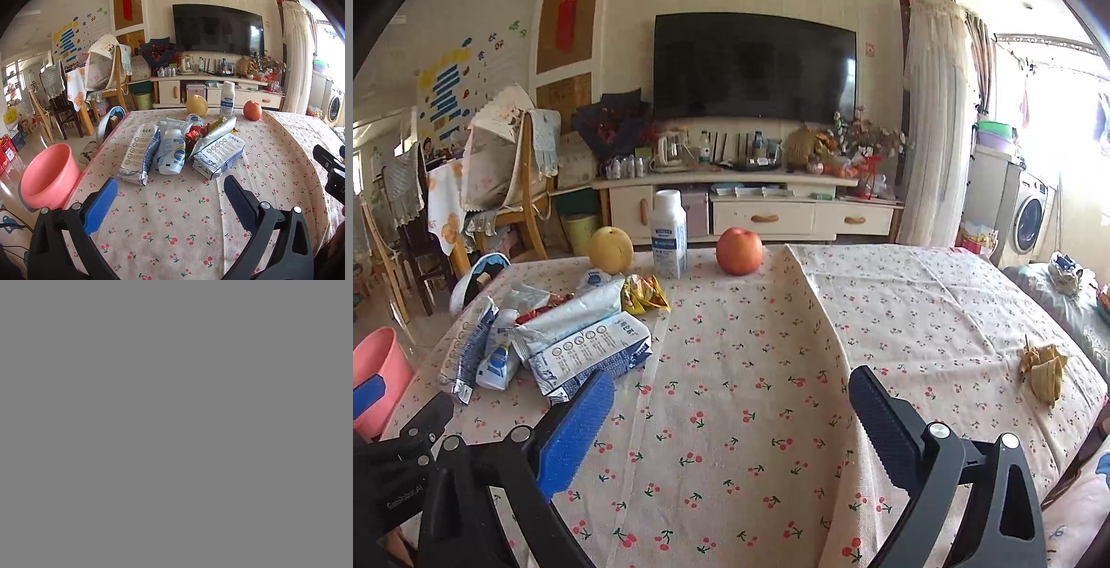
1. With the flattened milk carton seen at (220, 158) as zero, what's the depth of the pear seen at (196, 104) (mm)? Tell me briefly.
Looks like 187 mm.
2. need distance the flattened milk carton seen at (220, 158) to the white squashed bottle seen at (174, 155)
Report lengths in mm. Tell me briefly.
Straight line: 95 mm.
3. I need the actual distance from the apple seen at (252, 110) to the silver bag seen at (217, 131), not the on-screen one. Report lengths in mm. Tell me briefly.
About 281 mm apart.
4. Would you say the cherry-print tablecloth seen at (173, 215) sits under 430 mm away from the camera? (yes/no)
yes
5. Which is the far one, the white squashed bottle seen at (174, 155) or the apple seen at (252, 110)? Answer in a sentence.
The apple lies farther out.
6. Work out how far the silver bag seen at (217, 131) is from the camera's viewpoint. Report lengths in mm. Answer in a sentence.
The depth is 243 mm.
7. Depth reading at the red wrapper seen at (195, 134) (mm)? Tell me briefly.
270 mm from the camera.
8. Guess how far the point at (220, 234) is from the lens. Report lengths in mm. Tell me briefly.
Somewhere near 153 mm.
